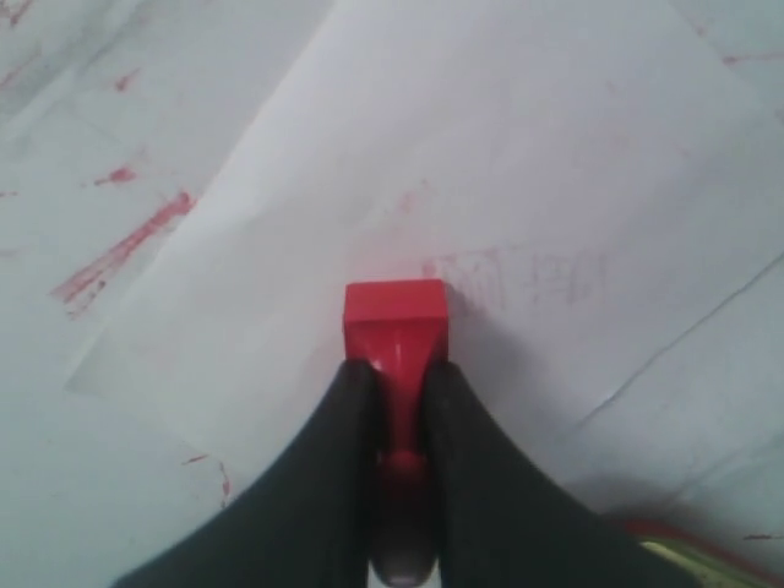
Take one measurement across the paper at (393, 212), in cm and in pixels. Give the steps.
True size ~ 8.9 cm
Opposite edges: (258, 116), (628, 380)
Size in the image = sqrt((628 - 258)**2 + (380 - 116)**2) = 455 px
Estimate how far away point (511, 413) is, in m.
0.129
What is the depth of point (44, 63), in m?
0.097
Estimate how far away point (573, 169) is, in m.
0.106
